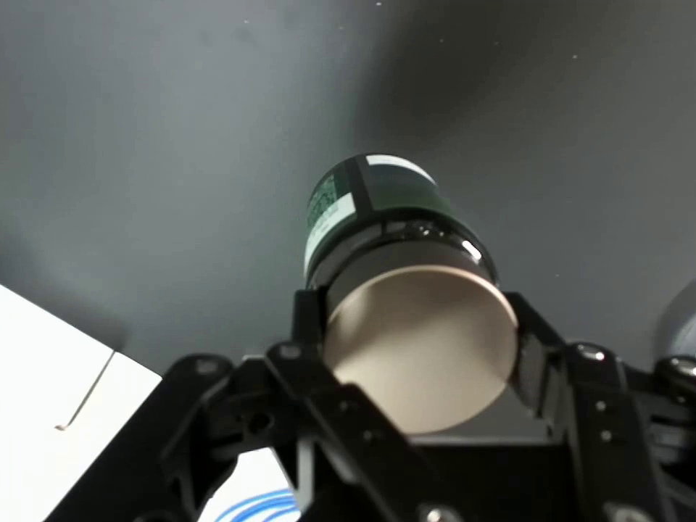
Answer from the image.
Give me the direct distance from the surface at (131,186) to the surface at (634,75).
34.8 centimeters
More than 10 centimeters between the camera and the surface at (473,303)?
yes
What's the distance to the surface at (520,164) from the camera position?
38.1 centimeters
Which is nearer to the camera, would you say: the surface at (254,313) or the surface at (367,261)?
the surface at (367,261)
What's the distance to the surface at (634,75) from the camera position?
35.6 centimeters
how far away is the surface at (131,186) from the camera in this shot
37.8 centimeters
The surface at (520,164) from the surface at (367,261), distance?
26.6 centimeters
